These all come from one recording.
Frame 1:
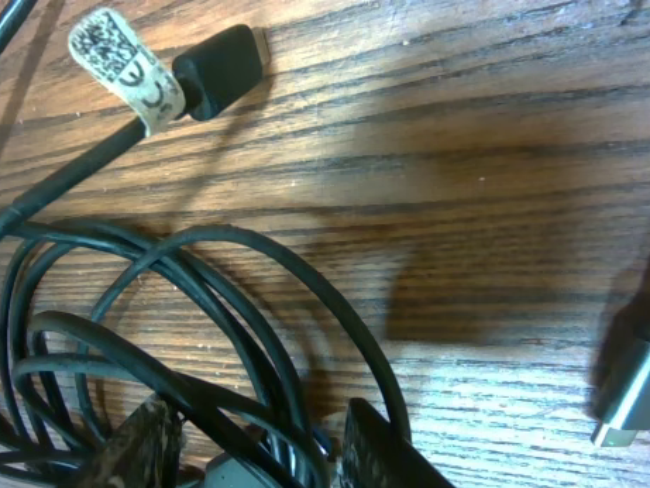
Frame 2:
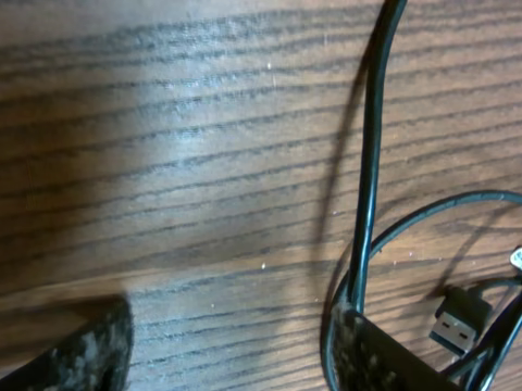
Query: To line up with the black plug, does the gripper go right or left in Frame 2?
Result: right
